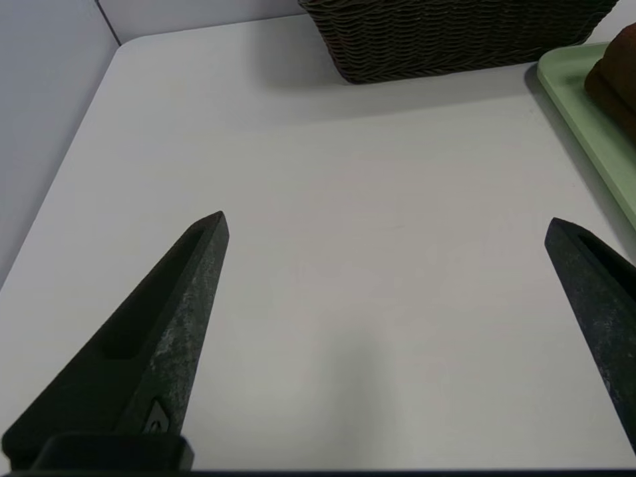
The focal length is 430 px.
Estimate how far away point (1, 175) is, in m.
0.314
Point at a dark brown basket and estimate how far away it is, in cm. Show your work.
Position in the image: (396, 38)
Edge pixels: (324, 41), (583, 41)
Size in pixels = 583 - 324 = 259 px
Real size ≈ 23.2 cm
Distance from the camera = focal length · real size / size in pixels = 430 · 23.2 / 259 = 38.5 cm
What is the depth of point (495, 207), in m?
0.297
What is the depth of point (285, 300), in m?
0.269
